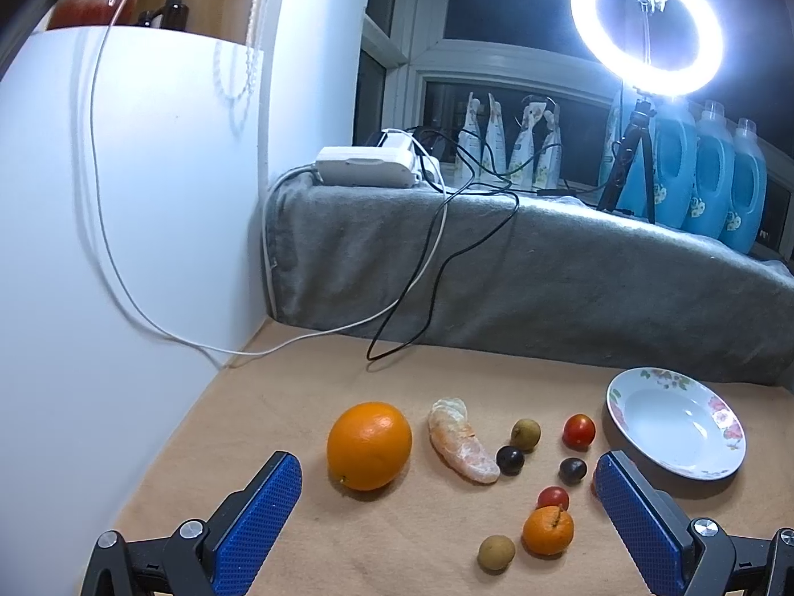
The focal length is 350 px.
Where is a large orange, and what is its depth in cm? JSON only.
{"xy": [369, 445], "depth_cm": 23.9}
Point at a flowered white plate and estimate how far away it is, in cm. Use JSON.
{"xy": [670, 416], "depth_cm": 34.7}
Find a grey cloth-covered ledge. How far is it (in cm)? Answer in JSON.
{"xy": [571, 282], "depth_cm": 38.4}
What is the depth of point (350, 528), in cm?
22.4
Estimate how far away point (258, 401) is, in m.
0.324
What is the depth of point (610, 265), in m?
0.366
